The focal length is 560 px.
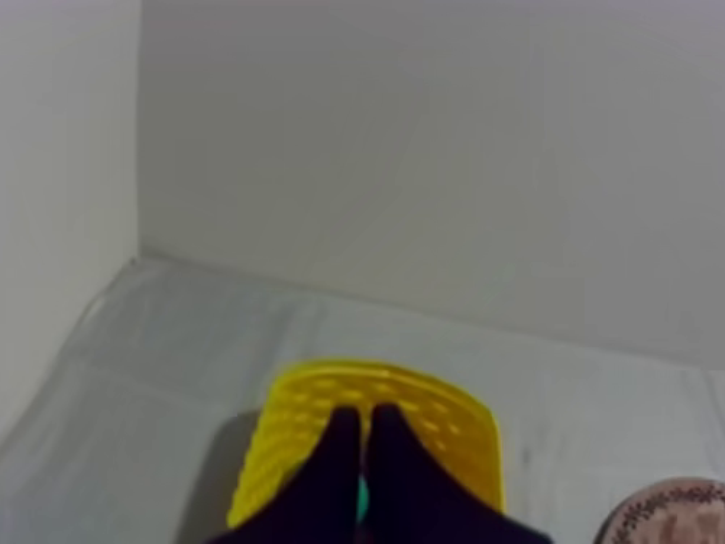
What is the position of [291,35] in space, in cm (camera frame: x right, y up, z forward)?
(-7.5, 25.5, 56.2)

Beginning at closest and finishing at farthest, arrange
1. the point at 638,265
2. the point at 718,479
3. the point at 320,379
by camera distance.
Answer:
the point at 320,379 → the point at 718,479 → the point at 638,265

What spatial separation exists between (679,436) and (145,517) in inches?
22.84

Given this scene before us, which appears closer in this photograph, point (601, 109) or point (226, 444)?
point (226, 444)

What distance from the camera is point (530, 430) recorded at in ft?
1.834

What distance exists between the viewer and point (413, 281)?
0.694 m

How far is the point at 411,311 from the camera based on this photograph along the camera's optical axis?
2.316 feet

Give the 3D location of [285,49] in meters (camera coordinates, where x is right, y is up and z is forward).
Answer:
(-0.082, 0.241, 0.571)

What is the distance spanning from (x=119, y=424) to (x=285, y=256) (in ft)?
0.996

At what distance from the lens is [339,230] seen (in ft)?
2.208

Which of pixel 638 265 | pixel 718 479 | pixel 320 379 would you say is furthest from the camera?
pixel 638 265

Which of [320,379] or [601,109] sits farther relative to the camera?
[601,109]

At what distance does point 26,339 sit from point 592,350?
2.175 ft

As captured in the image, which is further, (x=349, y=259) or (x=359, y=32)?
(x=349, y=259)

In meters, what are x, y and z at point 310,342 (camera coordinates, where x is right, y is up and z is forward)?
(-0.059, -0.079, 0.629)

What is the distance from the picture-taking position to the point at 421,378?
477 millimetres

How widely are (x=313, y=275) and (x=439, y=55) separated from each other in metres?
0.313

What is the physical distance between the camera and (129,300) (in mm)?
630

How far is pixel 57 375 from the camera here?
514 mm

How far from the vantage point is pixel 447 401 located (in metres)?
0.468

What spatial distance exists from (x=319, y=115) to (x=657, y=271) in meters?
0.458

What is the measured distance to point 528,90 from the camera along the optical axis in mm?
561

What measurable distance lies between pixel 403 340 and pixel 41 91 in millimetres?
474
